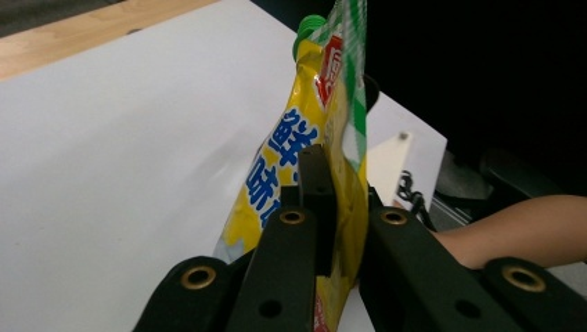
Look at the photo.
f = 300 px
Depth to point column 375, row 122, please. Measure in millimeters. 521
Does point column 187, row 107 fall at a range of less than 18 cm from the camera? No
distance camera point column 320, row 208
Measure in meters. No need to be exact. 0.08
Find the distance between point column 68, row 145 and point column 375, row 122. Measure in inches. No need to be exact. 17
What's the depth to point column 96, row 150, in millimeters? 315
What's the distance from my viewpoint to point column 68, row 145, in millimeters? 307
